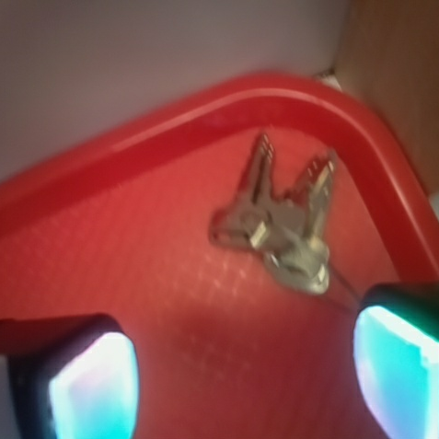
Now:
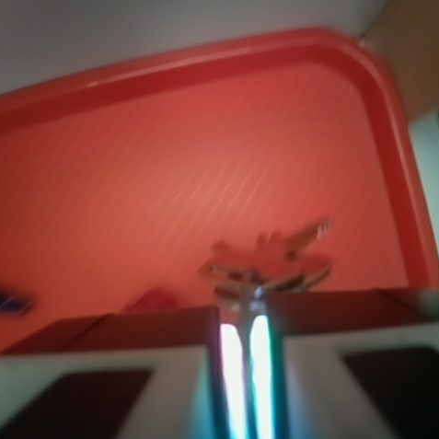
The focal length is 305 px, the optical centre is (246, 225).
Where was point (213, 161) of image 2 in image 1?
[110, 312]
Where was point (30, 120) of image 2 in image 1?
out of view
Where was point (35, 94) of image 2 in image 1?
out of view
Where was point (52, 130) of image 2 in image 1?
out of view
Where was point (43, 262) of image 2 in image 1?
out of view
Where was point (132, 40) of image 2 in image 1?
out of view
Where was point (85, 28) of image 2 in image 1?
out of view
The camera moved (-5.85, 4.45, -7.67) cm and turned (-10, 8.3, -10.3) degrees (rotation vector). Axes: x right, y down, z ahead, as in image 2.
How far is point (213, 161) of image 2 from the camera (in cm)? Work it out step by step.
Match in image 1: (110, 312)
Lens distortion: small
With the camera's turn undone = (110, 312) rotated by (10, -8.3, 10.3) degrees = (48, 231)
Disparity in x = 48 - 213 = -165 px
Pixels from centre = 48 - 246 = -198 px
Depth = (focal length * move right - pixels from centre * move ahead) / disparity = (305 * (-5.85) - (-198) * (-7.67)) / (-165) = (-1784.25 - 1518.66) / (-165) = -3302.91 / (-165) = 20.0 cm
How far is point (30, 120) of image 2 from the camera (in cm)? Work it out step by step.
Match in image 1: out of view, so can't triangulate
Estimated depth ≈ 18.3 cm
